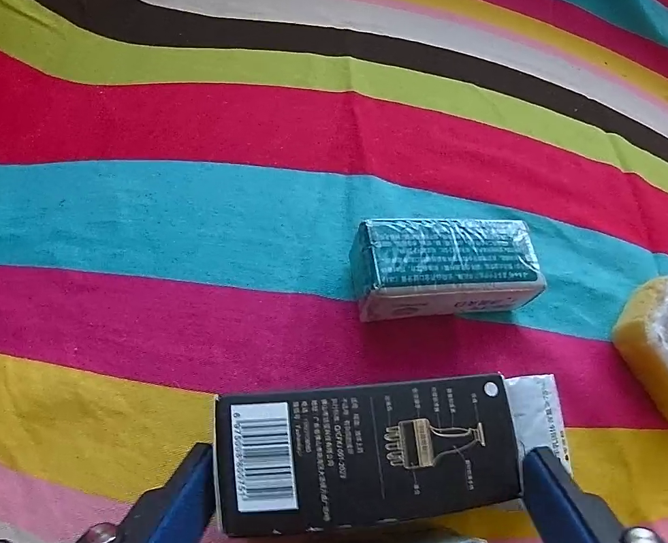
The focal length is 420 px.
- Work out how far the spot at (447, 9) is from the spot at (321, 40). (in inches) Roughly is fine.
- Straight line: 6in.
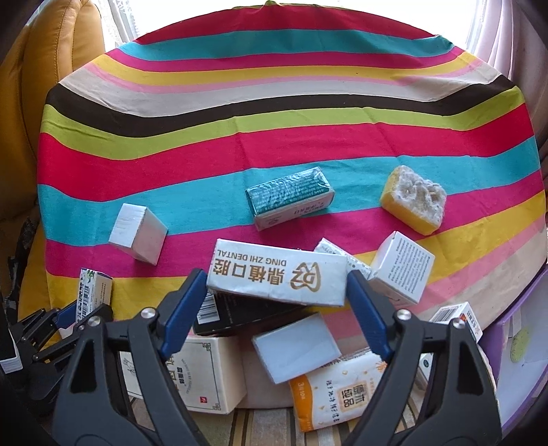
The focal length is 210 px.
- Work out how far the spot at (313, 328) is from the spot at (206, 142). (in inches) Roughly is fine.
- Straight line: 9in.
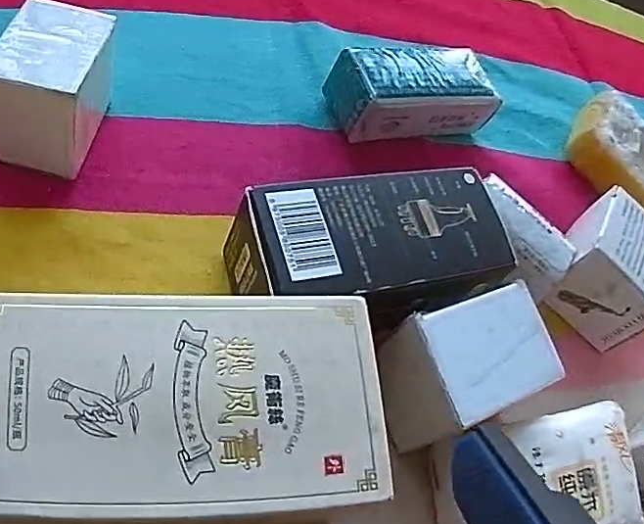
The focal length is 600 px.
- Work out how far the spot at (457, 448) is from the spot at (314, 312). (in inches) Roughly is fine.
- Straight line: 2in.
